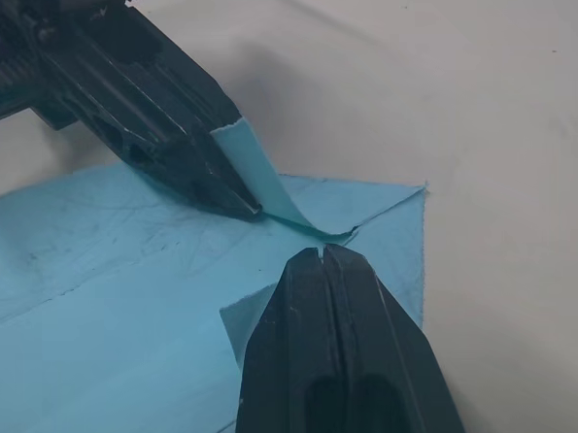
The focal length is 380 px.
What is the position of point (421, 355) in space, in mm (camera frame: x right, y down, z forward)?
(22, 23, 63)

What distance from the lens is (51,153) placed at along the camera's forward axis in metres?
0.13

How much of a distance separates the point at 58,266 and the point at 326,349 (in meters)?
0.09

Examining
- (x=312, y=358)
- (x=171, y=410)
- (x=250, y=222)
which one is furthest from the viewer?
(x=250, y=222)

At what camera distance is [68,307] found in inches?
4.03

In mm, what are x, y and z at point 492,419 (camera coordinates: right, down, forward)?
(46, 46, 84)

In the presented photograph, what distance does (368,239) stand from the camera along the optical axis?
107mm

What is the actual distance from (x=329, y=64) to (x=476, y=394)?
13.1 centimetres

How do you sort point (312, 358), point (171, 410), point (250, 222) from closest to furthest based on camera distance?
point (312, 358)
point (171, 410)
point (250, 222)

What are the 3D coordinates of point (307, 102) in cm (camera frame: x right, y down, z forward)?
(0.7, -4.4, 14.5)

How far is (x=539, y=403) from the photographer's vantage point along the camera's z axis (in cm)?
8.5

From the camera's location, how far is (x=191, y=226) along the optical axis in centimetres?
11.4

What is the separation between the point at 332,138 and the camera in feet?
0.43

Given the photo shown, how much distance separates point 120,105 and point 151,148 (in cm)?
1.4

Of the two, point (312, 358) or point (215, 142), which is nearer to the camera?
point (312, 358)

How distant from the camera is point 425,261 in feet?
0.34

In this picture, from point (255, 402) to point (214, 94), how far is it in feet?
0.24

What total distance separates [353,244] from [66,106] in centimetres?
8.9

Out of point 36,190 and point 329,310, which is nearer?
point 329,310

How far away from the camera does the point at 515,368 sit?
0.09 meters

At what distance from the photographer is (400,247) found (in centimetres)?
10.6

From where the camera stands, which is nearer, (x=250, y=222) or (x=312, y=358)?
(x=312, y=358)
